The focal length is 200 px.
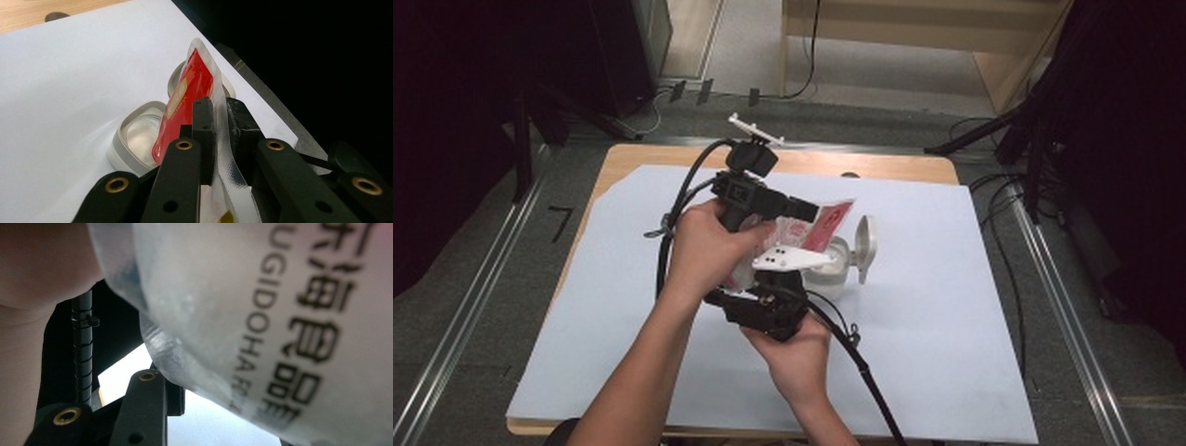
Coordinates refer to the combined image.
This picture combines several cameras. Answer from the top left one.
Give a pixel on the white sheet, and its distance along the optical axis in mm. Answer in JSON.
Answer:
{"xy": [69, 83], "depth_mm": 306}

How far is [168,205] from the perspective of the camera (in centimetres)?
5.2

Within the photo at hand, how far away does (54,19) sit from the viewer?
13.95 inches

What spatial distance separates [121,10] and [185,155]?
17.21 inches

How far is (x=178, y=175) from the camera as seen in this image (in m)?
0.061

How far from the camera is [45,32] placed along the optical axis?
0.322 metres

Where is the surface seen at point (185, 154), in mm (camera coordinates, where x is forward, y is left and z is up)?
(70, 3, -15)

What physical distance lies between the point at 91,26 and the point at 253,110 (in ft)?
1.229

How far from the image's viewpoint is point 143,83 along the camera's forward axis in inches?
14.39

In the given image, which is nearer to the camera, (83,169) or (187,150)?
(187,150)

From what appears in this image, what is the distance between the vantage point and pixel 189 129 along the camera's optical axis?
96mm

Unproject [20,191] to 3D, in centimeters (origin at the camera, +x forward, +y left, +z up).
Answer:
(22.9, 20.2, -9.2)

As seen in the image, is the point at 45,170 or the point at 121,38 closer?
the point at 45,170

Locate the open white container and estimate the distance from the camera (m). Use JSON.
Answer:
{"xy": [134, 139], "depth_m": 0.315}

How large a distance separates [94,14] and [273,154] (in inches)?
16.91

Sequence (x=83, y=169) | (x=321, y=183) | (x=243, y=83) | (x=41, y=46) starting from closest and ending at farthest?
(x=321, y=183)
(x=83, y=169)
(x=41, y=46)
(x=243, y=83)

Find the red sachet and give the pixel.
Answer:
(187,105)

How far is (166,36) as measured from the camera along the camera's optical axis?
440mm

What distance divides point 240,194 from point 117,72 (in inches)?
13.09

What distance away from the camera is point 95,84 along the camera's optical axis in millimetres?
324
